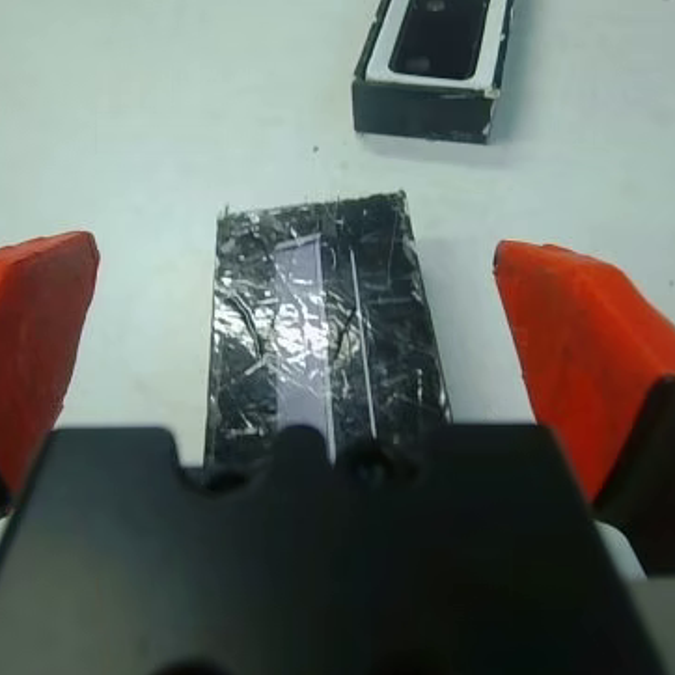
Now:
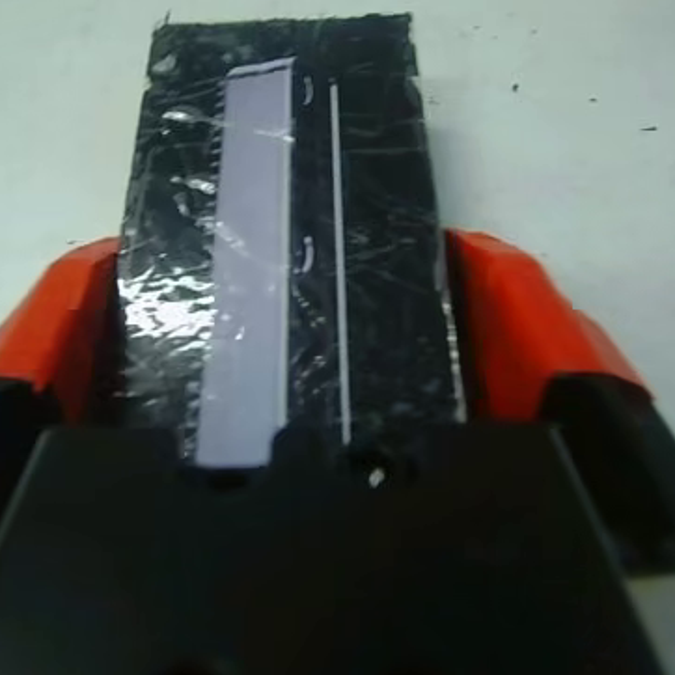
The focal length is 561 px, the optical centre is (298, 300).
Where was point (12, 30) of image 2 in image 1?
out of view
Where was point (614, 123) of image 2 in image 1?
out of view
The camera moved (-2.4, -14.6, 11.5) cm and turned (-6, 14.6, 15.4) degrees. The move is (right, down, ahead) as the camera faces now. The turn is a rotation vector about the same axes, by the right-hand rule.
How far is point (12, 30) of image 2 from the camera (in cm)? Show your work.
Match in image 1: out of view, so can't triangulate
Depth ≈ 15.0 cm
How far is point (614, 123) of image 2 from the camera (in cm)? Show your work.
Match in image 1: out of view, so can't triangulate
Depth ≈ 13.1 cm
